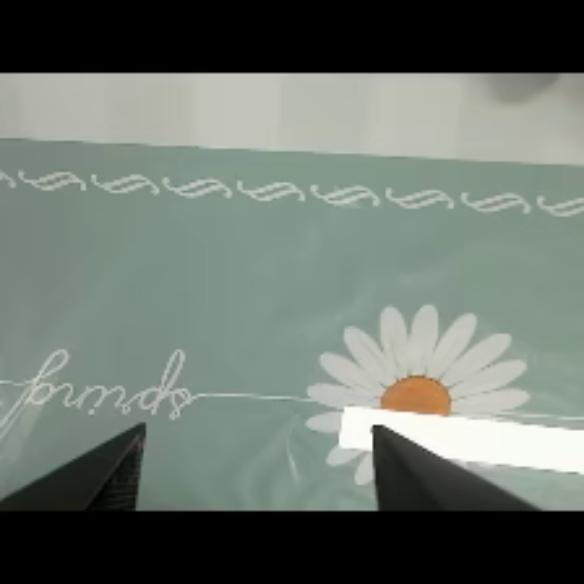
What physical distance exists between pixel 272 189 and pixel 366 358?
0.347 ft

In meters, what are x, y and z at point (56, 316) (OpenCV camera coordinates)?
(-0.108, -0.005, 0.327)

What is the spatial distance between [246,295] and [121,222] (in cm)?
7.4

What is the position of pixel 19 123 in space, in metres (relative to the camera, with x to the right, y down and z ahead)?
(-0.110, -0.095, 0.283)

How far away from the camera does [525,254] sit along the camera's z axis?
298 mm

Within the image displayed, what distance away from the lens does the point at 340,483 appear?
363mm

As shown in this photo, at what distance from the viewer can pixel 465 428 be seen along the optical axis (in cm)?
34.1

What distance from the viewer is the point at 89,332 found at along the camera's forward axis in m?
0.329

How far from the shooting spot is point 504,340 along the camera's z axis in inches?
12.53

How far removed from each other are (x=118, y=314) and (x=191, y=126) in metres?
0.107

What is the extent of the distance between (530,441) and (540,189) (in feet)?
0.476

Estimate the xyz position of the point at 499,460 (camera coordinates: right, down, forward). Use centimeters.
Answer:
(14.3, 7.8, 34.8)

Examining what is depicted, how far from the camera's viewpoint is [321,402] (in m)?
0.340

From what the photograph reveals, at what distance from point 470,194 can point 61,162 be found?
0.198m

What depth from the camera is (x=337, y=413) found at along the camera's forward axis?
0.343 m

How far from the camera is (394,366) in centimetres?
32.8

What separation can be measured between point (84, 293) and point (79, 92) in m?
0.101

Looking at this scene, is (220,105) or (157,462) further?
(157,462)

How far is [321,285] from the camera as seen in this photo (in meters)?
0.311
